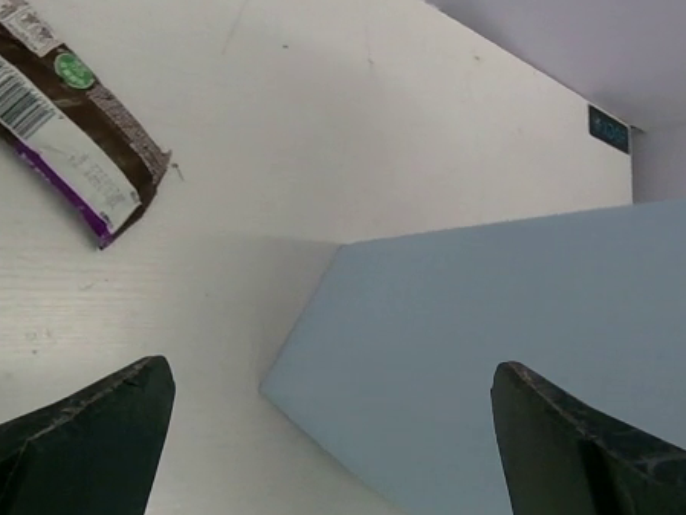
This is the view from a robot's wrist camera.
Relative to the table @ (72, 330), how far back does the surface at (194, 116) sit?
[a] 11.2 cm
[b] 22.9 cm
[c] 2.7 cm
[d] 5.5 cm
d
